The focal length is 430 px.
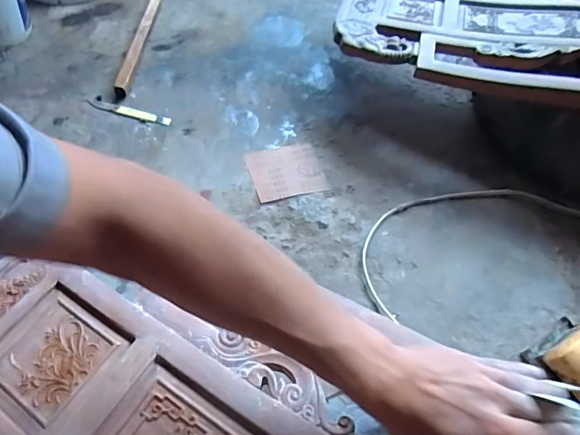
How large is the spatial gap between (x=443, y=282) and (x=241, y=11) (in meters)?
0.801

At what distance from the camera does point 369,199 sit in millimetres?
799

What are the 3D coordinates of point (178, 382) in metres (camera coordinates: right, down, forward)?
(-0.108, 0.157, 0.411)

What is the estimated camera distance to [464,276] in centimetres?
72.2

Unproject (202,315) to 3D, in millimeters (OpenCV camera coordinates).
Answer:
(-64, 70, 309)

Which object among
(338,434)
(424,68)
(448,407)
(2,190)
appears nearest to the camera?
(2,190)

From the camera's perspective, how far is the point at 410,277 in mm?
713

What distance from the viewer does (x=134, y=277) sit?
28.6 cm

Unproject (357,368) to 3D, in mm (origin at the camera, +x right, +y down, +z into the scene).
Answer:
(46, 106, 319)

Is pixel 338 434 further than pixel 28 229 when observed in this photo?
Yes

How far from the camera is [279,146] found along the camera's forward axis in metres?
0.833

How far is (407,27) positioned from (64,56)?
71.7cm

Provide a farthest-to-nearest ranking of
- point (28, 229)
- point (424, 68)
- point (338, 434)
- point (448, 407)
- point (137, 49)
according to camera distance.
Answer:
point (137, 49), point (424, 68), point (338, 434), point (448, 407), point (28, 229)

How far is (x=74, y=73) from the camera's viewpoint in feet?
2.773

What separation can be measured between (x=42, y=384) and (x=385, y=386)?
31.8 centimetres

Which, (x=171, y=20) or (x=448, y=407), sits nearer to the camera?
(x=448, y=407)

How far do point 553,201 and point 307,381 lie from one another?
2.101 feet

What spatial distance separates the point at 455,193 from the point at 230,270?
25.26 inches

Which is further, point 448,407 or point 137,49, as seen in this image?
point 137,49

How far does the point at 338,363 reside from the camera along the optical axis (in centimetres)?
31.6

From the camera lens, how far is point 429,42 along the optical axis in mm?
798

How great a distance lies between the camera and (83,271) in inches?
18.27

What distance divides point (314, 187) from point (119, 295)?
433 mm
